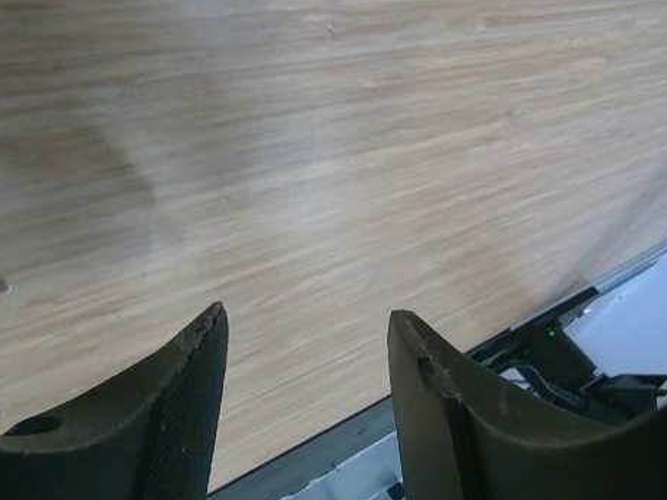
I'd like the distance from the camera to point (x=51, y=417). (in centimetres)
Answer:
Approximately 7 centimetres.
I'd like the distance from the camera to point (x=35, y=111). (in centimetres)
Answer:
Approximately 10 centimetres.
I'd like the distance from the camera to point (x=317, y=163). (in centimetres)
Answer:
Approximately 17 centimetres.
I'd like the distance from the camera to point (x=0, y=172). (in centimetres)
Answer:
Approximately 11 centimetres.
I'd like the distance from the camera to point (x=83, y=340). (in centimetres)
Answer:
Approximately 17 centimetres.
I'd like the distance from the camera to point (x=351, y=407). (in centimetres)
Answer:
Approximately 41 centimetres.
